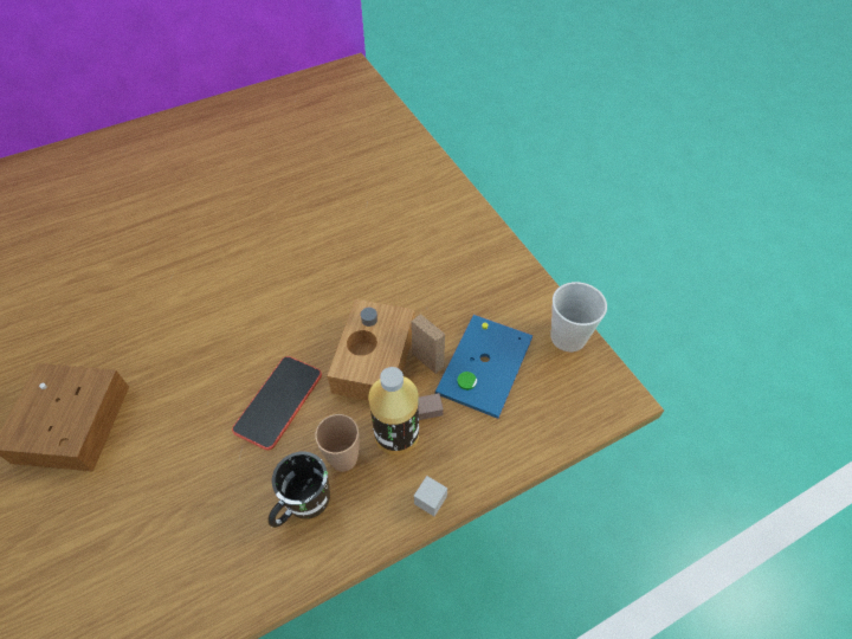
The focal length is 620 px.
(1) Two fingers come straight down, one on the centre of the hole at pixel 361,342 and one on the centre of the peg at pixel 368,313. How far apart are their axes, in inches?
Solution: 2 inches.
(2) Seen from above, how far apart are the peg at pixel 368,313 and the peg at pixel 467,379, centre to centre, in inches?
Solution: 7 inches.
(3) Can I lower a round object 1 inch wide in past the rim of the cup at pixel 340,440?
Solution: Yep.
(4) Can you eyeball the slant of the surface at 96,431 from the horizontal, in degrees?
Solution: 89°.
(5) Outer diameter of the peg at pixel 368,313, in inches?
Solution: 1 inch.
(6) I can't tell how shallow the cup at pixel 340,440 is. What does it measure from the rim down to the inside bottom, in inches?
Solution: 3 inches.
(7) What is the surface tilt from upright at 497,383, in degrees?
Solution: 90°.
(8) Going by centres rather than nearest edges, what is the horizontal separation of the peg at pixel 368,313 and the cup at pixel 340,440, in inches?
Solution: 9 inches.
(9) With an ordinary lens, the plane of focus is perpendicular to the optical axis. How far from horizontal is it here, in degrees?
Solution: 36°.
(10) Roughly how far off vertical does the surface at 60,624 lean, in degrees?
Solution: 90°.
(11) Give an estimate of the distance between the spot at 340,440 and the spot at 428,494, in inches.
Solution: 6 inches.
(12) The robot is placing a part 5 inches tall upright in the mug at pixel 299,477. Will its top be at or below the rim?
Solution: Nope.
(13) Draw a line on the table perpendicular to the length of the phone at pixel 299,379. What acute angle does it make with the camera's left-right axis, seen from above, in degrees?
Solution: 26°.
